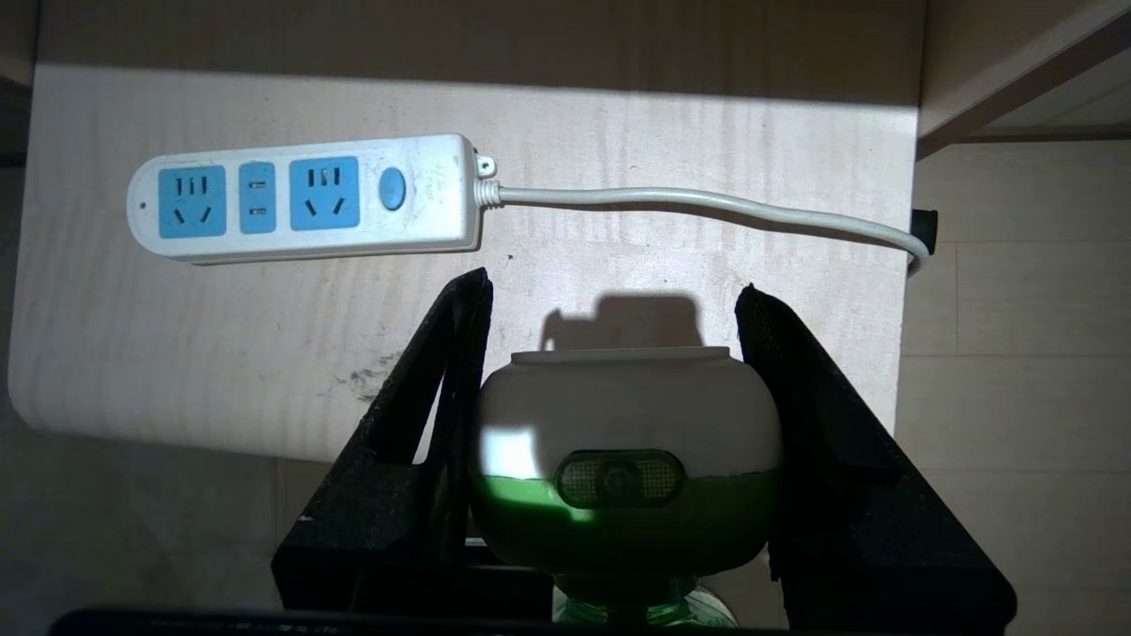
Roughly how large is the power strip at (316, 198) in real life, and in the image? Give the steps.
Actual size: about 17.2 cm
Edges: (127, 208), (474, 191)
Size in pixels = sqrt((474 - 127)^2 + (208 - 191)^2) = 347 px
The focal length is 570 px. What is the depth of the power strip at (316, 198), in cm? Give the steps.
Depth = focal length * actual size / size in pixels = 570 * 17.2 / 347 = 28.3 cm
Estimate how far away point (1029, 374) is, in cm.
100.5
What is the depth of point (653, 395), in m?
0.083
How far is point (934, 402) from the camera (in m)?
1.024
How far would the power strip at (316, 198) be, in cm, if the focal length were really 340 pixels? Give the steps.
Depth = focal length * actual size / size in pixels = 340 * 17.2 / 347 = 16.9 cm
